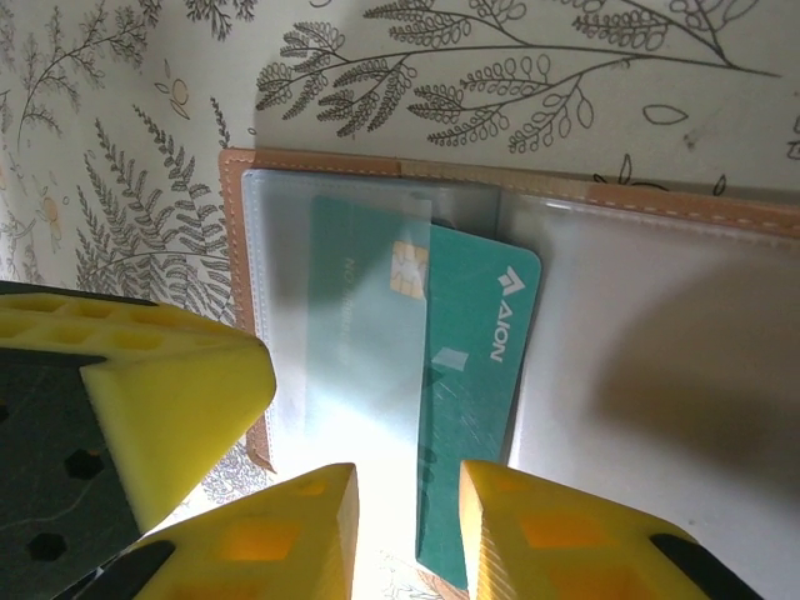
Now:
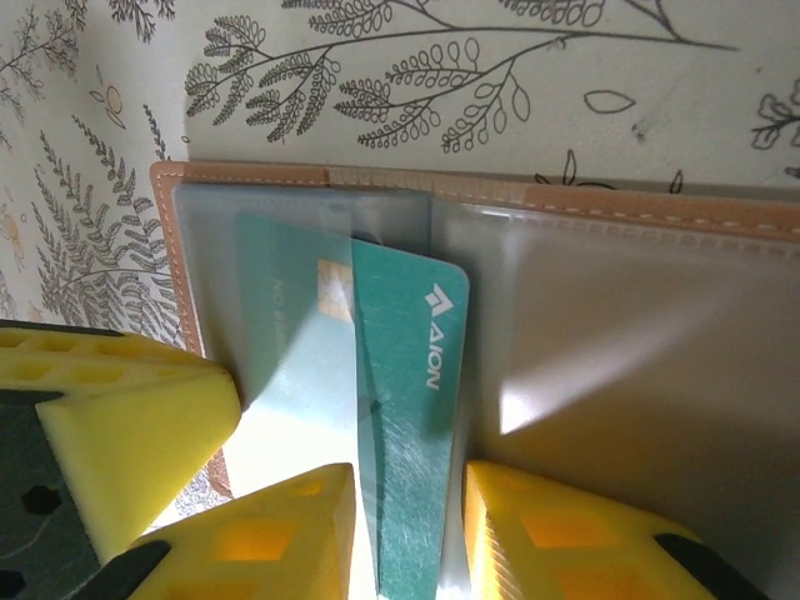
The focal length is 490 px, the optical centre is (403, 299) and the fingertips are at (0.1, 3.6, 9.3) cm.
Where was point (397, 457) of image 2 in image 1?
[453, 423]
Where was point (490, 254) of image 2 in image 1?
[551, 242]
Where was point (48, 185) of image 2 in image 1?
[97, 170]
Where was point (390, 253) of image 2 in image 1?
[467, 238]
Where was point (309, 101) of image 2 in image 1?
[382, 102]
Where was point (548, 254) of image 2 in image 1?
[604, 244]
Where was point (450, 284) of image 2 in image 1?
[523, 267]
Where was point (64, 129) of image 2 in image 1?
[122, 117]
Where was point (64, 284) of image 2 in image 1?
[103, 265]
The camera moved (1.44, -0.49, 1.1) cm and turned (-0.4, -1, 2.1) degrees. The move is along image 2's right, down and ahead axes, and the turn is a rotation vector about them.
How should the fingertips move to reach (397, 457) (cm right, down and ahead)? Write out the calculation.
Match in image 1: (453, 423)
Lens distortion: small
Without the rotation = (453, 423) rotated by (0.4, 1, -2.1) degrees = (466, 418)
Disparity in x = 466 − 397 = 69 px
Pixels from centre = 466 − 403 = 63 px
Depth = (focal length × move right − pixels from centre × move ahead) / disparity = (490 × 1.44 − 63 × 1.1) / 69 = (705.6 − 69.3) / 69 = 636.3 / 69 = 9.2 cm
Right of the camera = (x − centre x) × depth / focal length = (397 − 403) × 9.2 / 490 = -0.1 cm
Down from the camera = (y − centre y) × depth / focal length = (457 − 299) × 9.2 / 490 = 3.0 cm
From the fingertips = (right, down, depth) − fingertips = (-0.1, 3.0, 9.2) − (0.1, 3.6, 9.3) = (-0.2, -0.6, -0.1) cm
Between the fingers? yes
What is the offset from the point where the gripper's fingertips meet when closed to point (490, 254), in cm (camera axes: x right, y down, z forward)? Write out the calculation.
Match in image 1: (551, 242)
Lens distortion: small
Without the rotation = (551, 242) rotated by (0.4, 1, -2.1) degrees = (558, 233)
Disparity in x = 558 − 490 = 68 px
Pixels from centre = 558 − 403 = 155 px
Depth = (focal length × move right − pixels from centre × move ahead) / disparity = (490 × 1.44 − 155 × 1.1) / 68 = (705.6 − 170.5) / 68 = 535.1 / 68 = 7.9 cm
Right of the camera = (x − centre x) × depth / focal length = (490 − 403) × 7.9 / 490 = 1.4 cm
Down from the camera = (y − centre y) × depth / focal length = (254 − 299) × 7.9 / 490 = -0.7 cm
From the fingertips = (right, down, depth) − fingertips = (1.4, -0.7, 7.9) − (0.1, 3.6, 9.3) = (1.3, -4.3, -1.4) cm
Between the fingers? no
